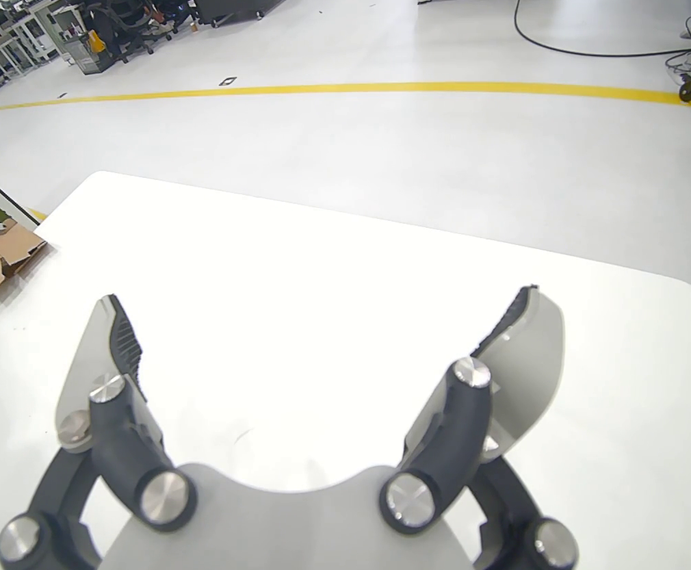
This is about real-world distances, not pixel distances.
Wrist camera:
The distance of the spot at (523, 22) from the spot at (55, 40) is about 380 centimeters.
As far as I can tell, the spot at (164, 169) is 162 centimeters from the camera.
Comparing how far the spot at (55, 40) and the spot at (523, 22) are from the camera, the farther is the spot at (55, 40).
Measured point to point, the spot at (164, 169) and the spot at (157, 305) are 155 centimeters apart.
